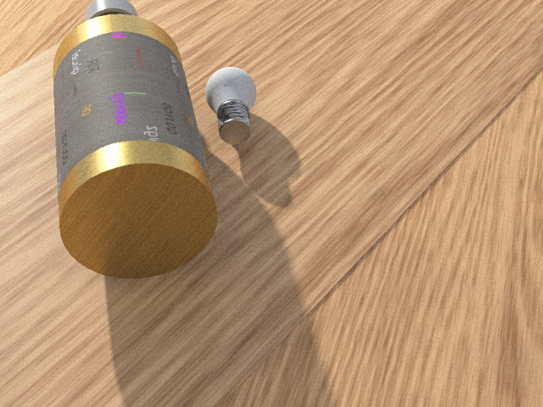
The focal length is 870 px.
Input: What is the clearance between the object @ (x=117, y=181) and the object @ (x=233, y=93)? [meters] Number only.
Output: 0.014
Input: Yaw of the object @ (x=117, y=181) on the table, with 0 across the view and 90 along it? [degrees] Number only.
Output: 78
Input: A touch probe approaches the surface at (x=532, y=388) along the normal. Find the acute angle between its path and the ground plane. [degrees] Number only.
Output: 90
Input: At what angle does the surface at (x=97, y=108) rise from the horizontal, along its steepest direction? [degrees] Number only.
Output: 19
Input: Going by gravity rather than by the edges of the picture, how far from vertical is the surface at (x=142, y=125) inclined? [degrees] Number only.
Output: 77
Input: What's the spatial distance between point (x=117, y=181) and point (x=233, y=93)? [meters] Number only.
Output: 0.121
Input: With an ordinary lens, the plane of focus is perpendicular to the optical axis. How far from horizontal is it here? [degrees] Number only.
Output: 47
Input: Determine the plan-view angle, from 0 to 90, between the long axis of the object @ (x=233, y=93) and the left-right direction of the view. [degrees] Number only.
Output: 84
